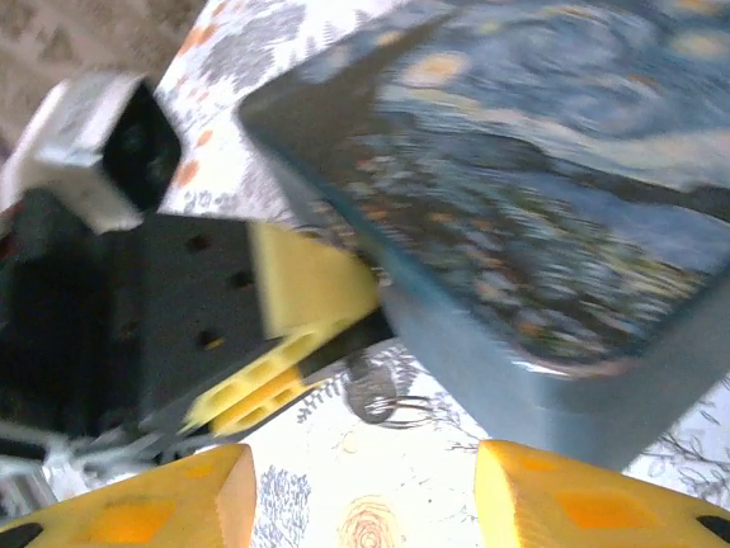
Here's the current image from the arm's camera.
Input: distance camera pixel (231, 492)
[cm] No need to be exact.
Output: 8 cm
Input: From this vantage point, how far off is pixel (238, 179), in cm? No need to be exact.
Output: 40 cm
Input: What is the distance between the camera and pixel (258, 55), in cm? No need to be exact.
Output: 47 cm
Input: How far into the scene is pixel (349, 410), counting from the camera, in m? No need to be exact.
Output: 0.25 m
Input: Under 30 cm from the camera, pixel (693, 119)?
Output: yes
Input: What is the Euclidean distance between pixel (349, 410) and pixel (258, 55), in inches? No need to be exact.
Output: 14 in
